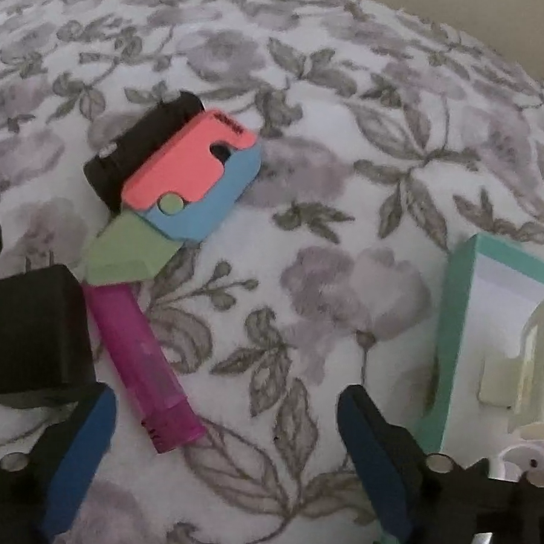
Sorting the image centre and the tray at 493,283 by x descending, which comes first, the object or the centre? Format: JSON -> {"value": "the object"}
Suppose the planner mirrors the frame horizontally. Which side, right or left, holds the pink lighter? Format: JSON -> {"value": "right"}
